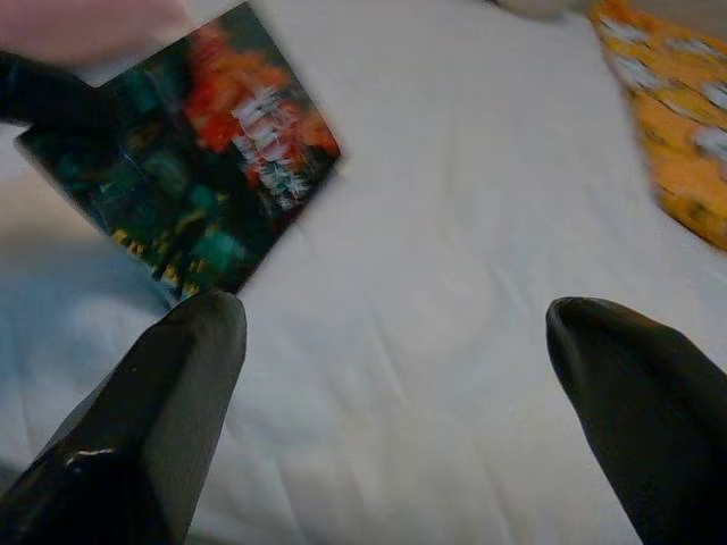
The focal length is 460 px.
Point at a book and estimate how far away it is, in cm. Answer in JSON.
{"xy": [223, 148], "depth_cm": 30.8}
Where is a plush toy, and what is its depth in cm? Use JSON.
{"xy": [86, 39], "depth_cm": 43.1}
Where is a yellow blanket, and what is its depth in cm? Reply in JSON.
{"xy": [670, 67], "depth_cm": 78.1}
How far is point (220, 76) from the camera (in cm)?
30.7
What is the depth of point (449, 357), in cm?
28.4
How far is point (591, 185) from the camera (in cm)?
45.6
